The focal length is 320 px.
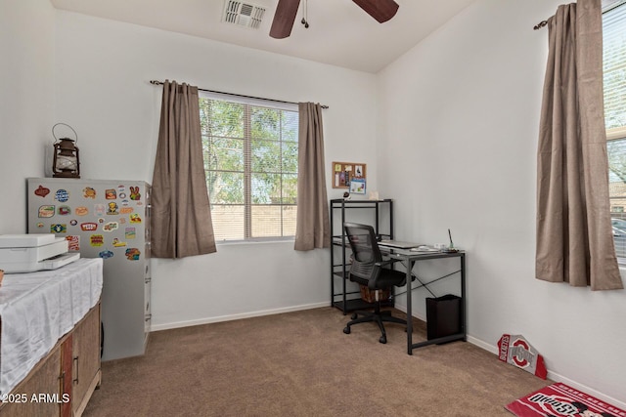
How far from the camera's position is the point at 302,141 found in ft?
11.8

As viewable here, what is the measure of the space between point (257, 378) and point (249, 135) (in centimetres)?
238

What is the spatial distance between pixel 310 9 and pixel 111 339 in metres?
3.14

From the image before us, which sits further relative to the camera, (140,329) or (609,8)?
(140,329)

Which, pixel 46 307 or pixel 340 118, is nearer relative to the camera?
pixel 46 307

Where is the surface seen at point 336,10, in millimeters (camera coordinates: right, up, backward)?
(209, 1736, -2787)

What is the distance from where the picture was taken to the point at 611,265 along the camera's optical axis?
1782 mm

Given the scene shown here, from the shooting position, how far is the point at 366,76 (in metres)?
4.06

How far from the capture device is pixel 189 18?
291 cm

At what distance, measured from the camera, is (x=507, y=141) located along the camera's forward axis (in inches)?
96.7

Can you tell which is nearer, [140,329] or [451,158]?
[140,329]

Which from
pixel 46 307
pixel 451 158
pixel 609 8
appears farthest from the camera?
pixel 451 158

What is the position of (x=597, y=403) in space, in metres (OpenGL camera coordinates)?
(1.62, -1.11, -1.82)

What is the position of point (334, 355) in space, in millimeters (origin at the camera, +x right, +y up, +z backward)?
(164, -1149, -2480)

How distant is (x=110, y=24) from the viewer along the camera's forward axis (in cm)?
295

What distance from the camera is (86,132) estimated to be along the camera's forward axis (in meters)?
2.85

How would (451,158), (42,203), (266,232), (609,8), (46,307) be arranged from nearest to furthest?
(46,307) → (609,8) → (42,203) → (451,158) → (266,232)

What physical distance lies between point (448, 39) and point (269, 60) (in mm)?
1842

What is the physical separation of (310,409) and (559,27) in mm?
2771

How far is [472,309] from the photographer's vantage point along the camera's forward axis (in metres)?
2.73

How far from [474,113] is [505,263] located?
4.16ft

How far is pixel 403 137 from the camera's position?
360 cm

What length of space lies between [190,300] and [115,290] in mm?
832
